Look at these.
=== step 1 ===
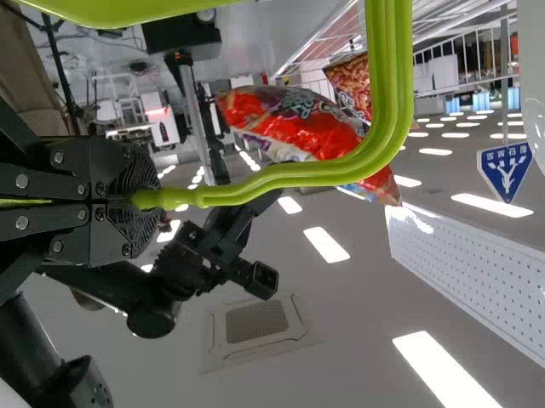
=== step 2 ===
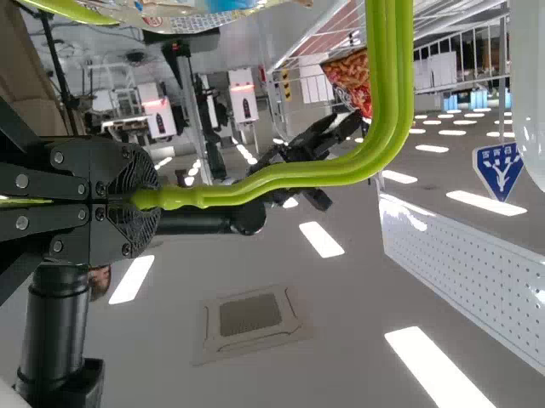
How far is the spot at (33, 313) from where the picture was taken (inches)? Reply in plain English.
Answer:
Measured from the camera, the spot at (33, 313) is 16.9 inches away.
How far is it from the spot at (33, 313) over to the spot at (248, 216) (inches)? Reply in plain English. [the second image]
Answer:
The distance separating the spot at (33, 313) and the spot at (248, 216) is roughly 13.4 inches.
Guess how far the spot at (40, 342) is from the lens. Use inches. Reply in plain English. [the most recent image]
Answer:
The distance between the lens and the spot at (40, 342) is 16.8 inches.
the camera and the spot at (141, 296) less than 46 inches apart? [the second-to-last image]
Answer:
yes
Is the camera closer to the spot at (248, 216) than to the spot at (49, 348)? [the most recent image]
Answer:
no
